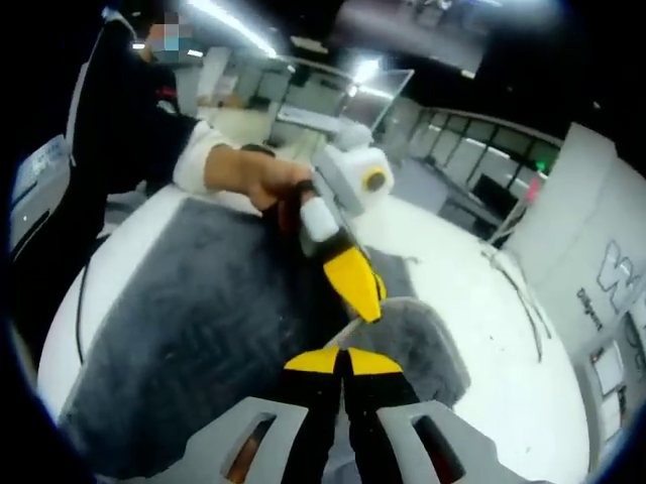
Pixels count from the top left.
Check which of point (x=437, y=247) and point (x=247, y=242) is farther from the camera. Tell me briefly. The farther one is point (x=437, y=247).
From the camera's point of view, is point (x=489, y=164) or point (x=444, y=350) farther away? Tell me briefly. Point (x=489, y=164) is farther.
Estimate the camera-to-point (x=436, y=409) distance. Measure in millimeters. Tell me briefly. 52 millimetres from the camera.
